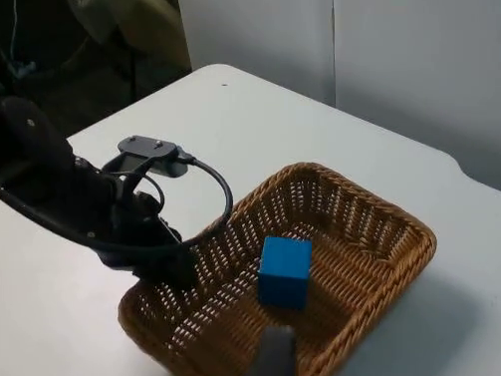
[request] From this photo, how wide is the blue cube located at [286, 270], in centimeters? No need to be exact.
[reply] 5 cm
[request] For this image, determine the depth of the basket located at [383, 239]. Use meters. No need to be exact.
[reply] 0.68 m
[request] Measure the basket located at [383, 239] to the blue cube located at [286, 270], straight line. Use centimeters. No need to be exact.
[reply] 13 cm
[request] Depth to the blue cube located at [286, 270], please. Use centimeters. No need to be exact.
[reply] 61 cm
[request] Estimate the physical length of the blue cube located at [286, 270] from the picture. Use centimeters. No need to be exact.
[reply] 7 cm
